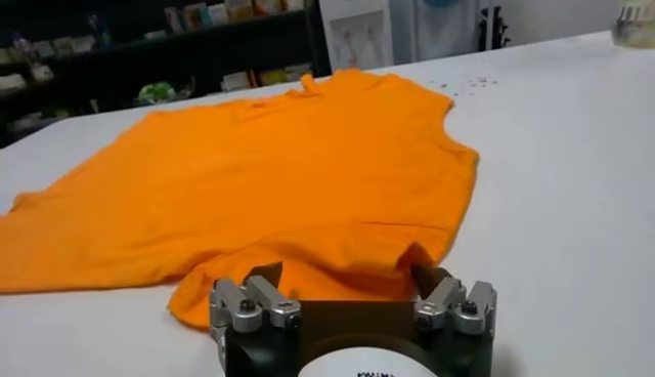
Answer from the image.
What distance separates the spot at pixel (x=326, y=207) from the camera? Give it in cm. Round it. Its depth is about 30 cm.
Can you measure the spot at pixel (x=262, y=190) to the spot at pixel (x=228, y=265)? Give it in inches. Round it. Looks like 4 in.
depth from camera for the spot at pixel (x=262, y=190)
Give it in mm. 347 mm from the camera.
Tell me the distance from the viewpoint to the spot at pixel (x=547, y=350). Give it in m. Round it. It's about 0.17 m away.
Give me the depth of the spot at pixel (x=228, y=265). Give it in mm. The depth is 250 mm.
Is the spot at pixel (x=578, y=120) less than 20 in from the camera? Yes
